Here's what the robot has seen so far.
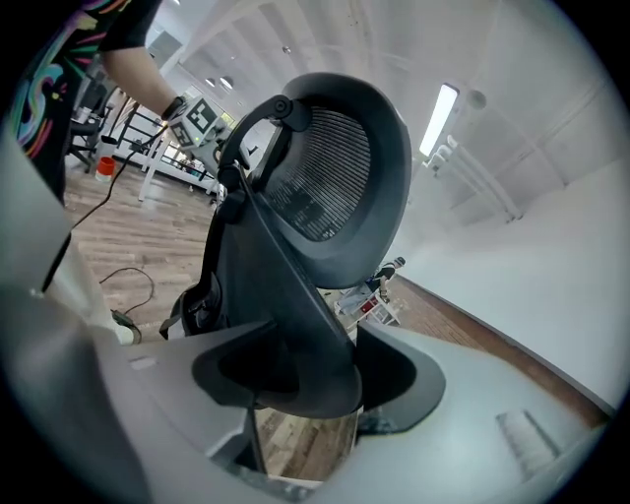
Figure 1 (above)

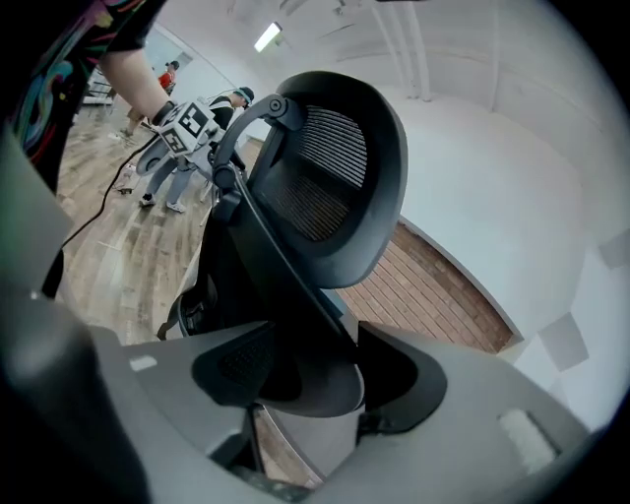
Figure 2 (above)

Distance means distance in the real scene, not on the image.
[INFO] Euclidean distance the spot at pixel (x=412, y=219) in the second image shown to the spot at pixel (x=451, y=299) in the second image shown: 1.7 ft
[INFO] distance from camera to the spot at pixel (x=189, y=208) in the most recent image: 5.3 ft
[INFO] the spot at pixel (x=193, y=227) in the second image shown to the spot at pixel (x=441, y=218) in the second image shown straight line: 7.6 ft
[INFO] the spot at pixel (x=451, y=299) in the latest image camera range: 2.1 ft
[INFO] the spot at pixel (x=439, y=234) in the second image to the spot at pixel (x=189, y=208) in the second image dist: 8.6 ft
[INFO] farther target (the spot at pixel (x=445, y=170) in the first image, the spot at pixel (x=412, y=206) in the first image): the spot at pixel (x=412, y=206) in the first image
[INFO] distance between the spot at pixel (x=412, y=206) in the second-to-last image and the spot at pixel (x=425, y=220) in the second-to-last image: 1.7 ft
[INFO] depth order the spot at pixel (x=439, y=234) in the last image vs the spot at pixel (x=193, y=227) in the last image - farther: the spot at pixel (x=193, y=227) in the last image
